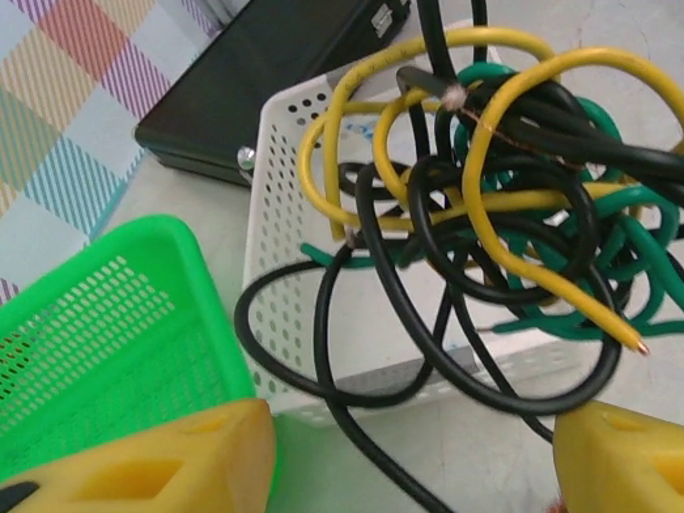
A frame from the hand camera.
The lateral move that lines the hand up with the white basket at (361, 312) is 4 cm to the left.
In the gripper's forward direction, the gap from the tips to the white basket measures 27 cm.
